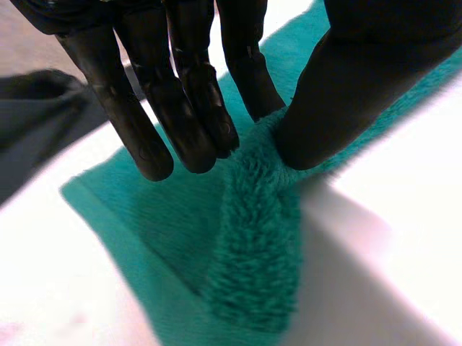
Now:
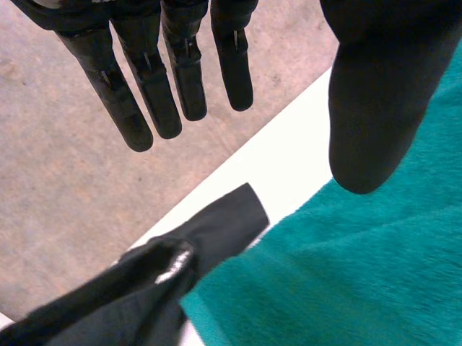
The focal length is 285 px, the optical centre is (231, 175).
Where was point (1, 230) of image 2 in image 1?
out of view
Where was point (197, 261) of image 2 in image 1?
[84, 104]
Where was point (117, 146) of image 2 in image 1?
out of view
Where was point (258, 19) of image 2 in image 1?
out of view
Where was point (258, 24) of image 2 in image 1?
out of view
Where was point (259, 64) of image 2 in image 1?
out of view
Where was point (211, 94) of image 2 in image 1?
out of view
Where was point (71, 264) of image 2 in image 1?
out of view
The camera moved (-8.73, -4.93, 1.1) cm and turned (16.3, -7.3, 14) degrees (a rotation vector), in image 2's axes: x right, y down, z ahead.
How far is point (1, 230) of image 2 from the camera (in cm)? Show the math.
Same point in image 1: out of view, so can't triangulate
Depth by eye ≈ 53.3 cm
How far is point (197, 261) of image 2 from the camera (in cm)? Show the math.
Same point in image 1: (84, 104)
Lens distortion: small
With the camera's turn undone = (84, 104) rotated by (-16.3, 7.3, -14) degrees = (126, 218)
Parallax in x = 126 - 197 = -71 px
Pixels from centre = 126 - 231 = -105 px
Depth = (focal length × move right - pixels from centre × move ahead) / parallax = (285 × (-8.73) - (-105) × 1.1) / (-71) = (-2488.05 - (-115.5)) / (-71) = -2372.55 / (-71) = 33.4 cm
